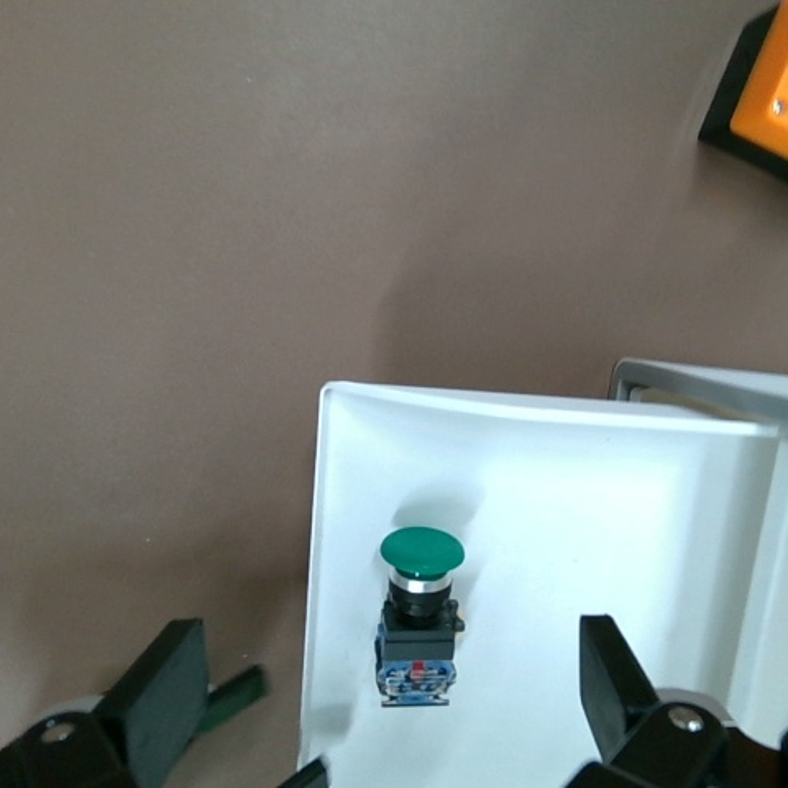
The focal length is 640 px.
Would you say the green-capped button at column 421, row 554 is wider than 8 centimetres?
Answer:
No.
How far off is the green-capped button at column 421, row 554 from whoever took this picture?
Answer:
It's 287 millimetres away.
